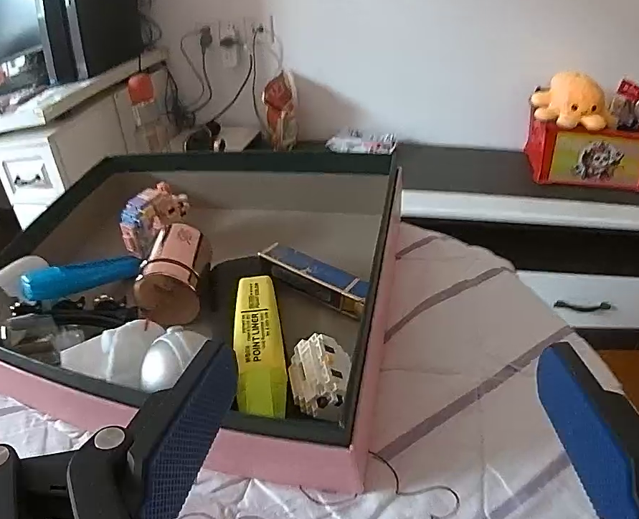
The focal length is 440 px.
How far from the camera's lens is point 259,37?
1.136m

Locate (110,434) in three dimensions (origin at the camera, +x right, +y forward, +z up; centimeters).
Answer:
(-4.2, 7.5, -3.4)

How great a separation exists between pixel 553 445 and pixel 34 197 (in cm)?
120.8

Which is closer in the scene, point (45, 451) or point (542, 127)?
point (45, 451)

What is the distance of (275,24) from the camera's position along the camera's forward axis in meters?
1.102

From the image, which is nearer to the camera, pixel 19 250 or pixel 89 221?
pixel 19 250

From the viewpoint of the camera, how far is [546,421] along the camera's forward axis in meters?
0.190

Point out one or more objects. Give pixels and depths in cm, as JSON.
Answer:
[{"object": "pink box", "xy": [286, 451], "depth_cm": 16.4}]

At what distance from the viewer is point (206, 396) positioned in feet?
0.313

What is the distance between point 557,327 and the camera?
23.8 centimetres

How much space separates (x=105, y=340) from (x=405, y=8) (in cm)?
109.4

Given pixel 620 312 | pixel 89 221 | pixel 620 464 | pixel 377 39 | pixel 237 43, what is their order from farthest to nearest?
pixel 237 43, pixel 377 39, pixel 620 312, pixel 89 221, pixel 620 464

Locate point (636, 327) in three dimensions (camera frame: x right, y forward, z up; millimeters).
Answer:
(836, 953, -201)

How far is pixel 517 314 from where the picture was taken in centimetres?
25.1

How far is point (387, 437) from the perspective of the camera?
0.201m

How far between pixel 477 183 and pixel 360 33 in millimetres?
508

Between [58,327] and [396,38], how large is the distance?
3.544ft

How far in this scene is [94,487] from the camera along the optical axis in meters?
0.061
